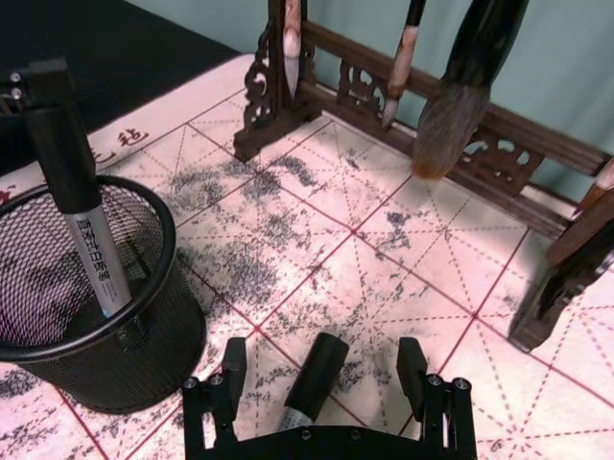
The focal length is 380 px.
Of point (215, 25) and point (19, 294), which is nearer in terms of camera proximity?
point (19, 294)

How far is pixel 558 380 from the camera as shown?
0.22 meters

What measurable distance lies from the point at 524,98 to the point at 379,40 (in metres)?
0.13

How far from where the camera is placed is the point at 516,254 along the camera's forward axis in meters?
0.27

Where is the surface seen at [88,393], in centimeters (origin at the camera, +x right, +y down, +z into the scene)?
(-9.8, 7.5, 17.1)

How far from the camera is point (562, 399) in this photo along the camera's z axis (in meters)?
0.21

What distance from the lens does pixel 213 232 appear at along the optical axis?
0.898 ft

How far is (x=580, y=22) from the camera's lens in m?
0.25

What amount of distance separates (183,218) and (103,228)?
10.9 centimetres

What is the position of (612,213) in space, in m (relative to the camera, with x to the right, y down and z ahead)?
(0.152, -0.008, 0.185)

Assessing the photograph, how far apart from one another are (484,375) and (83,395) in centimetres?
21.2

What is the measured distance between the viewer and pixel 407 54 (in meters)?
0.20

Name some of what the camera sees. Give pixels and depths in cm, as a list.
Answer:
- cap (317,372): 20.2 cm

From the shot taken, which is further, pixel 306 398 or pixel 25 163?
pixel 25 163

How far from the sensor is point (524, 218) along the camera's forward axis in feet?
0.74

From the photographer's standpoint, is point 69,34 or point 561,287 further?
point 69,34

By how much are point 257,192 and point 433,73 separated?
183mm

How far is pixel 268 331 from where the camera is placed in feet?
0.76
